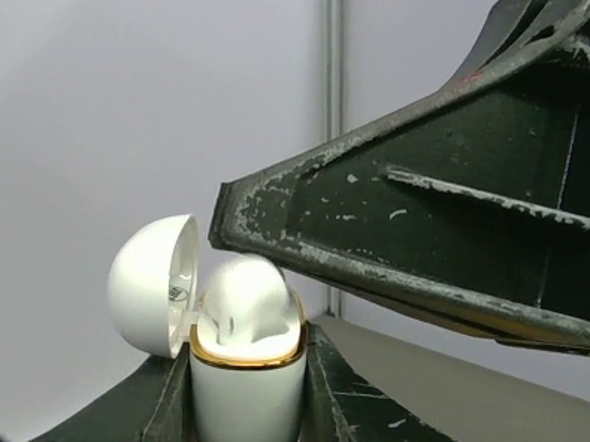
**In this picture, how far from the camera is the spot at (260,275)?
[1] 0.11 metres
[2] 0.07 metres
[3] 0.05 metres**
[1]

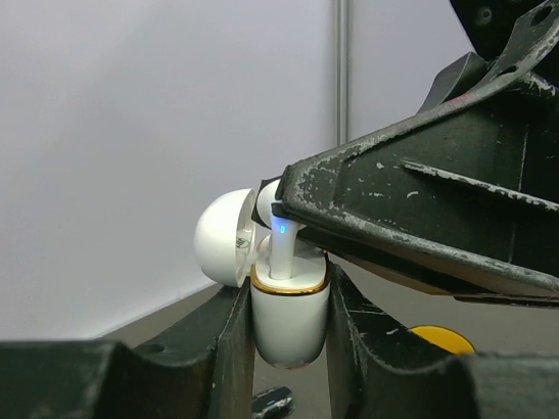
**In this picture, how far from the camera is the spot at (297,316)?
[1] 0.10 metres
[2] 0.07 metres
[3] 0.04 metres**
[1]

